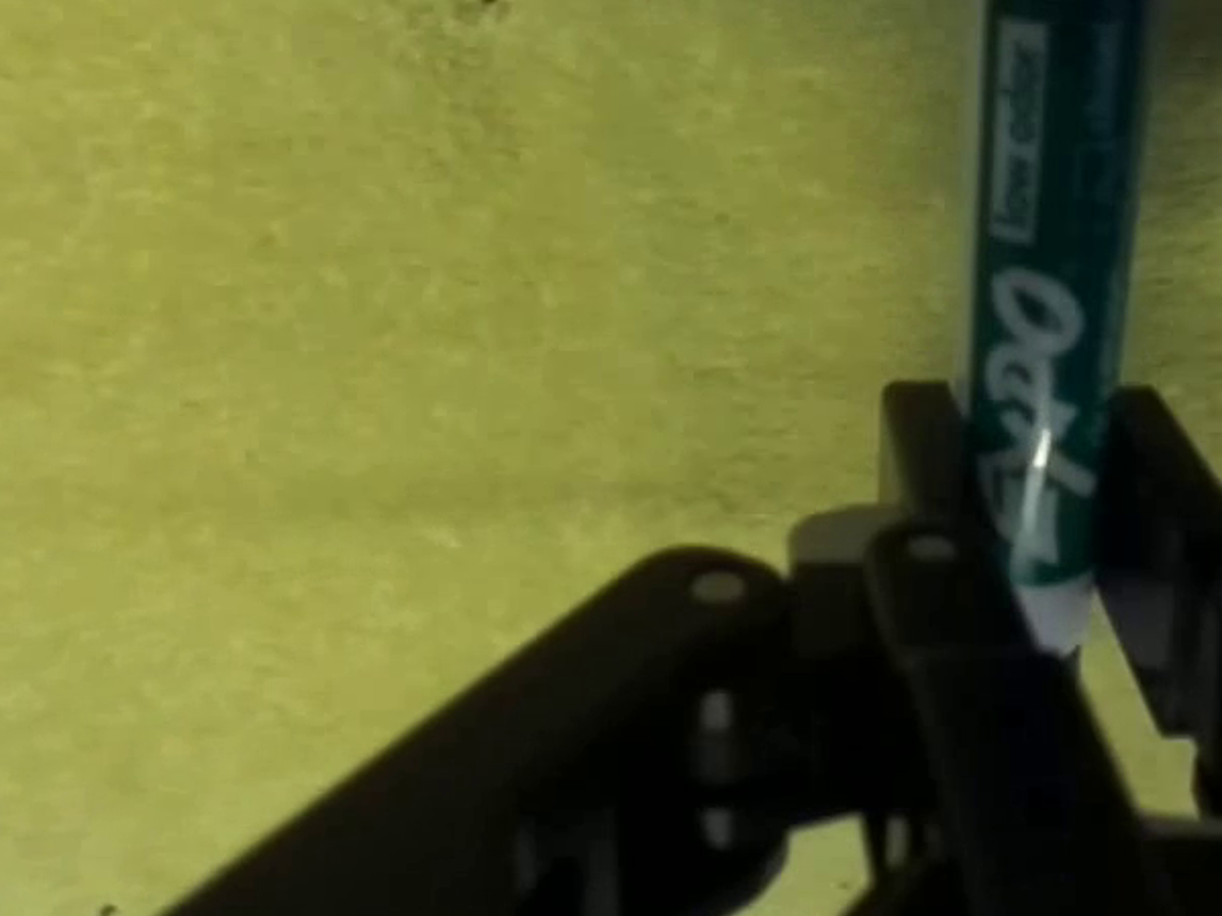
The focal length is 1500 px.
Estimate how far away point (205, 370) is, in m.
0.241
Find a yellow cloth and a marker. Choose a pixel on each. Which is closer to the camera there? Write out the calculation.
Yellow cloth: pixel (260, 251), depth ≈ 22.9 cm
Marker: pixel (1065, 129), depth ≈ 14.6 cm
Depths: 14.6 < 22.9
Closer: marker
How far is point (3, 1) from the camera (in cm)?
21.4
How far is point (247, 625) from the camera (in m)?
0.268
